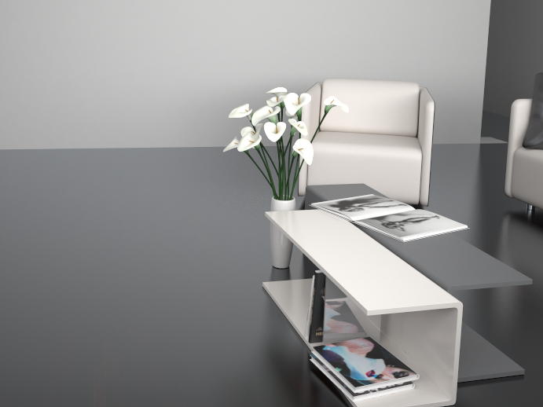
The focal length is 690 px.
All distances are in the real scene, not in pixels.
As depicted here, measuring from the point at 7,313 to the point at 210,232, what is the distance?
1.24 m

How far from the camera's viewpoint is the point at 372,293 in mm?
2073

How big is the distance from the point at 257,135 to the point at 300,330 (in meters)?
0.84

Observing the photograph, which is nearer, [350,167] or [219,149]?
[350,167]

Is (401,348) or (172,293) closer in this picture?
(401,348)

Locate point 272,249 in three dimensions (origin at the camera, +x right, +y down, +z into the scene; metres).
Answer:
(0.00, 0.20, 3.12)

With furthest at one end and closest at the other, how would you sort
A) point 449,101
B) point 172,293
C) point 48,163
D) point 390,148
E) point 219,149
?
point 449,101 > point 219,149 > point 48,163 > point 390,148 > point 172,293

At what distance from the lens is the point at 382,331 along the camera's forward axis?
8.28ft

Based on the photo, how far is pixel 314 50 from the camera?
5832 millimetres

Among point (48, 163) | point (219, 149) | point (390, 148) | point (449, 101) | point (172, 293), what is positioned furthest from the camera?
point (449, 101)

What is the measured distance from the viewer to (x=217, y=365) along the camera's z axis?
228 cm

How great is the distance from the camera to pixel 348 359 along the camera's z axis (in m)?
2.26

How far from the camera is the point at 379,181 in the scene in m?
4.02

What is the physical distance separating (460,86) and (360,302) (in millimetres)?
4707

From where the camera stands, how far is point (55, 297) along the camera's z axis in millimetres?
2729

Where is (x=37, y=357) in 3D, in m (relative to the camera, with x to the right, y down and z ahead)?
(-0.75, 0.49, 2.28)

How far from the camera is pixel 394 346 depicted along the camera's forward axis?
2424 mm

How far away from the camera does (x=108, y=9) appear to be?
530 centimetres

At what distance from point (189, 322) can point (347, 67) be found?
386cm

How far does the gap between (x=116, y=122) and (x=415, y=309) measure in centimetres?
404

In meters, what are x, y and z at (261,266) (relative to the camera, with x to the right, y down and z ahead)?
(-0.05, 0.28, 3.14)

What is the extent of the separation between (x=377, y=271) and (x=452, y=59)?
174 inches

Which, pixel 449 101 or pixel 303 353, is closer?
pixel 303 353
